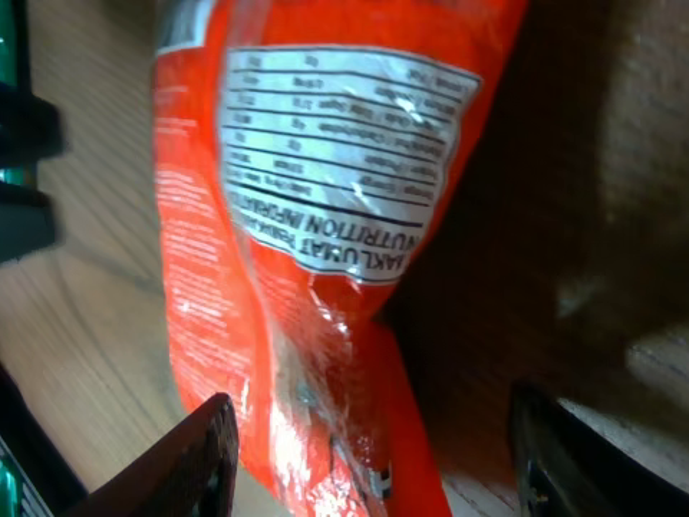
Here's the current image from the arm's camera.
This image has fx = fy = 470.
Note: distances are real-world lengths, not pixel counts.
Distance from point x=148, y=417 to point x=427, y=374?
6.3 inches
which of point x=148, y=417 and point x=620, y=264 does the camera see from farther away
Point x=148, y=417
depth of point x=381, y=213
2.8 inches
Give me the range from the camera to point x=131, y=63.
6.4 inches
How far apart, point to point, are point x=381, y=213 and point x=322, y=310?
0.8 inches
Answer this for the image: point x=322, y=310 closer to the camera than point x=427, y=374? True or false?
True
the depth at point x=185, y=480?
2.6 inches
